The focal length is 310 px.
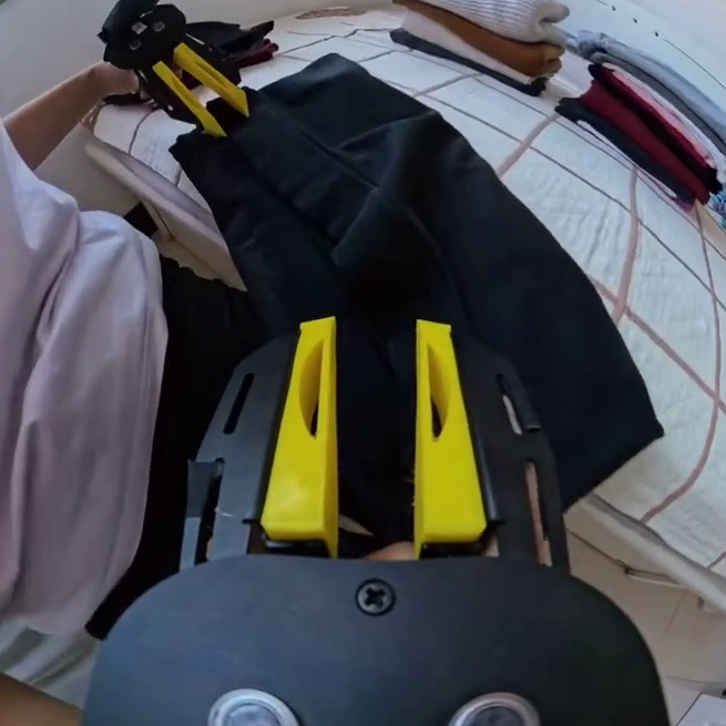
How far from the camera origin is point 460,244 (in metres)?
0.244

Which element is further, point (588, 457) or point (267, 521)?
point (588, 457)

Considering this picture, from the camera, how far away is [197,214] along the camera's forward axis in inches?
16.23

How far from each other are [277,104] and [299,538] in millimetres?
444

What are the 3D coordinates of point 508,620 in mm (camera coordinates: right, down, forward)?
(25, 45, 39)

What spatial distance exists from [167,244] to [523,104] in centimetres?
130.1

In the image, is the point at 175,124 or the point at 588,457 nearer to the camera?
the point at 588,457

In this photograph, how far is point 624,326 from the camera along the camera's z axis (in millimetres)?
256

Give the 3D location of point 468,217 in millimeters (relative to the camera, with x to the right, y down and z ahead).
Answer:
(91, -128, 245)

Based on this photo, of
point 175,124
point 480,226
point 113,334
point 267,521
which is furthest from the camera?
point 175,124

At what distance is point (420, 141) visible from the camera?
0.825 feet

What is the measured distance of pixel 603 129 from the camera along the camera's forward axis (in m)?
0.404

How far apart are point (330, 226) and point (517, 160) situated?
0.956 ft

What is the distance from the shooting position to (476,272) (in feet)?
0.785

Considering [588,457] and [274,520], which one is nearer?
[274,520]

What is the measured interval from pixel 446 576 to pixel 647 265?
0.466 m

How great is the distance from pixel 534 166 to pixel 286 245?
0.352 meters

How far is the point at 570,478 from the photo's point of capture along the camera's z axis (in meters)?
0.196

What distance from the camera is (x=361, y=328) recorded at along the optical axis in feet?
0.814

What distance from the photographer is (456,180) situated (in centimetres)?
25.2

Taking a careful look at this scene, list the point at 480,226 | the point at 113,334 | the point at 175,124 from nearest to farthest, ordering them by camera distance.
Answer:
the point at 113,334 → the point at 480,226 → the point at 175,124

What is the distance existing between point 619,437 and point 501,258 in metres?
0.176

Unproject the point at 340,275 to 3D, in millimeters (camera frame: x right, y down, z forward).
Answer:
(-19, -74, 257)
